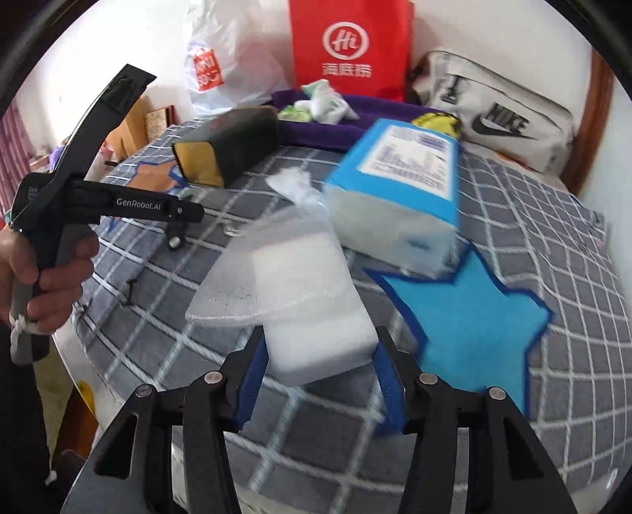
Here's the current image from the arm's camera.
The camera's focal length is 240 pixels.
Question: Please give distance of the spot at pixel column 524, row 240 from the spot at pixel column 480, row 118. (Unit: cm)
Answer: Approximately 29.1 centimeters.

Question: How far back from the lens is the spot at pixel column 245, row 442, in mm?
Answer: Roughly 104 millimeters from the viewpoint.

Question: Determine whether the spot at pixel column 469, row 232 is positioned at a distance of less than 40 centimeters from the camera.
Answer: Yes

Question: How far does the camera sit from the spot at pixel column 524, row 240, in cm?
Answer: Its depth is about 17.7 centimeters.

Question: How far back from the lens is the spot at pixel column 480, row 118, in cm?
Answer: That's 30.7 centimeters.

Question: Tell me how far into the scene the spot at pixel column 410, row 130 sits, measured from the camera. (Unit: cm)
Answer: The spot at pixel column 410, row 130 sits about 20.4 centimeters away.

